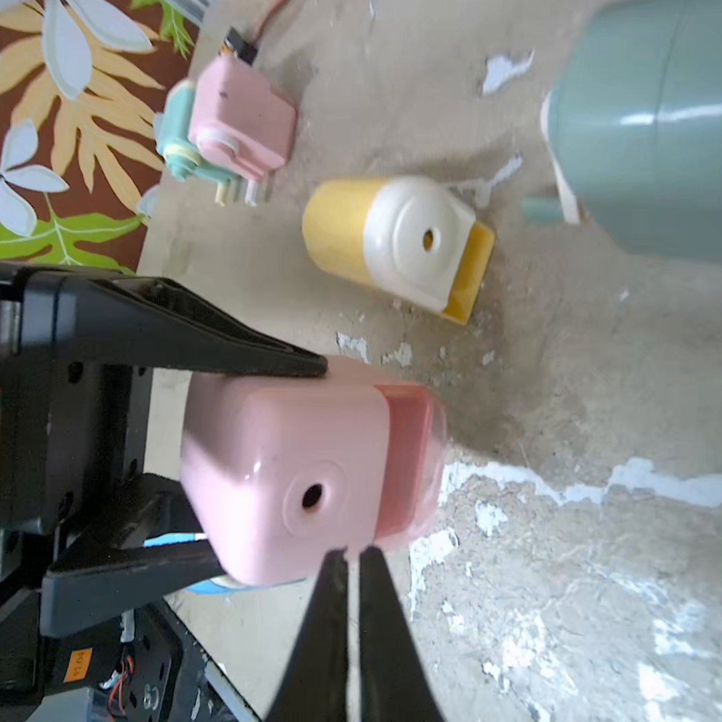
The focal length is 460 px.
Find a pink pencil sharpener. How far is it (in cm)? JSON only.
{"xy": [244, 118], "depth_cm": 38.4}
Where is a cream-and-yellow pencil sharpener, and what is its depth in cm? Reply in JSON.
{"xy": [393, 234], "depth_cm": 18.0}
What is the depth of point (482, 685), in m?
0.20
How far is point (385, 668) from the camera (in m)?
0.06
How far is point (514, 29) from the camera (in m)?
0.27
